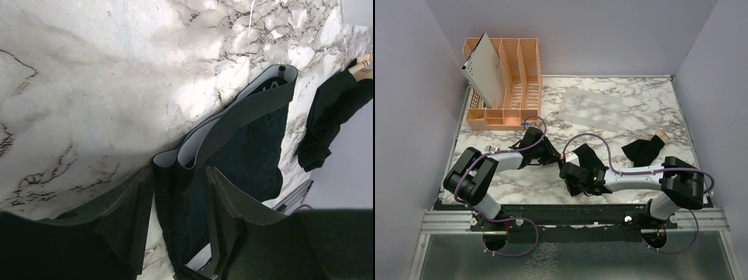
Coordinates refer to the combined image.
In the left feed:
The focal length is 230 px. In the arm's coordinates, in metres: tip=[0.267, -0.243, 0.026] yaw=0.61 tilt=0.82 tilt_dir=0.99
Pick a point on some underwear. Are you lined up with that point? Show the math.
Underwear: pixel (251, 153)
Spot straight below the gripper: (176, 170)
Offset right in the picture ≈ 0.109 m
Offset up in the picture ≈ -0.046 m (measured in the arm's xy plane; from this camera angle, the point appears above the landing spot)
Picture right, in the arm's axes = (cos(yaw), sin(yaw)) = (cos(0.61), sin(0.61)) = (0.820, 0.573)
Picture up, in the arm's axes = (-sin(yaw), cos(yaw)) = (-0.573, 0.820)
Move = offset right * picture right + offset up * picture up = 0.109 * (0.820, 0.573) + (-0.046) * (-0.573, 0.820) = (0.116, 0.025) m
Goal = tip + move = (0.267, -0.243) + (0.116, 0.025) = (0.383, -0.218) m
Distance to move = sqrt(0.116^2 + 0.025^2) = 0.119 m
Lined up (within 0.02 m)? 0.119 >= 0.02, so no
